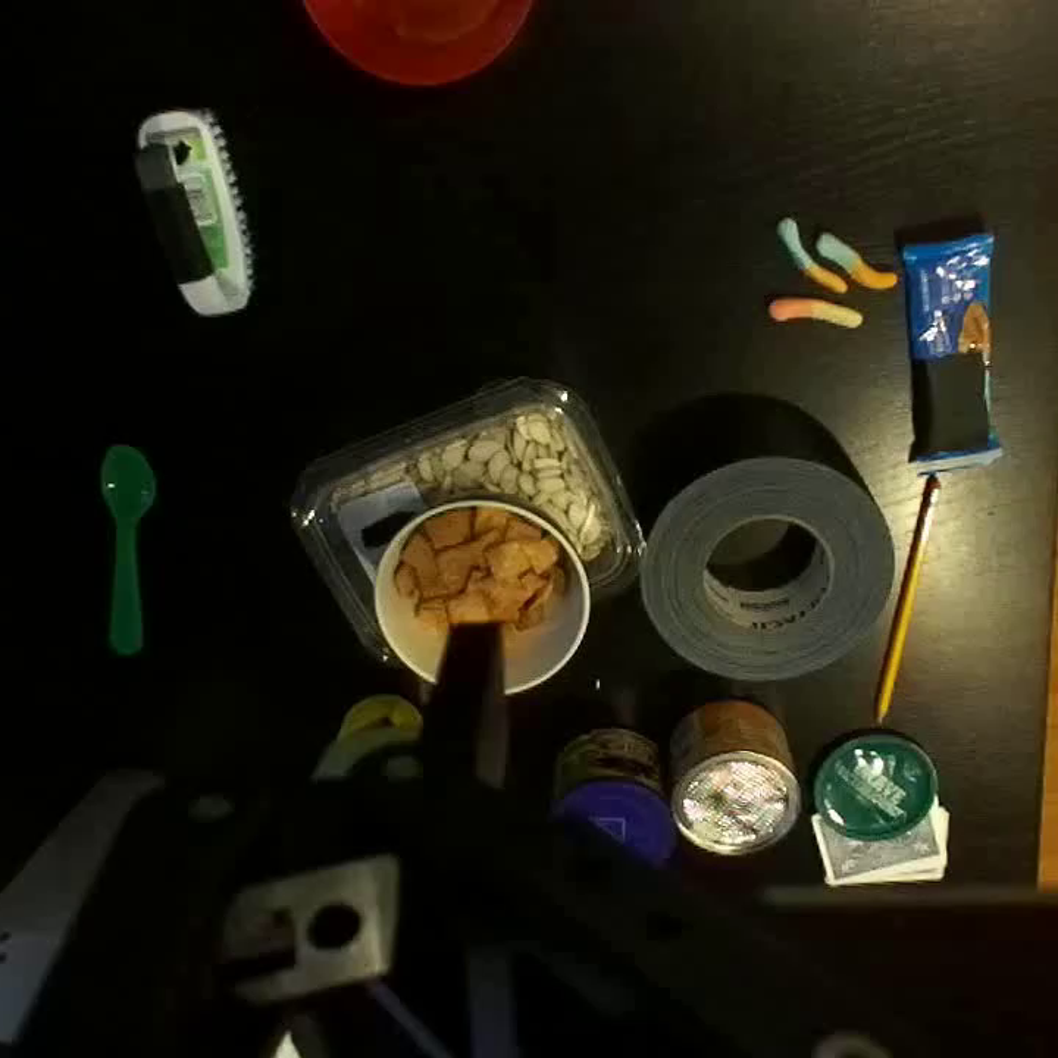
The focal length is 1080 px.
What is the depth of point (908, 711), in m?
0.754
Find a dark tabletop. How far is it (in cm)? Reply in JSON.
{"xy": [560, 249], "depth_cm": 61.6}
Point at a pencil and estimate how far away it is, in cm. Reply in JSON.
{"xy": [905, 616], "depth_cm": 71.7}
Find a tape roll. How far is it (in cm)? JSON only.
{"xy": [691, 572], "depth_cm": 66.9}
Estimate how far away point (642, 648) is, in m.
0.734
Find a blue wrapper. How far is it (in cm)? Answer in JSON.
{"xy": [948, 303], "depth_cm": 62.0}
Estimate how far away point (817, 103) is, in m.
0.581
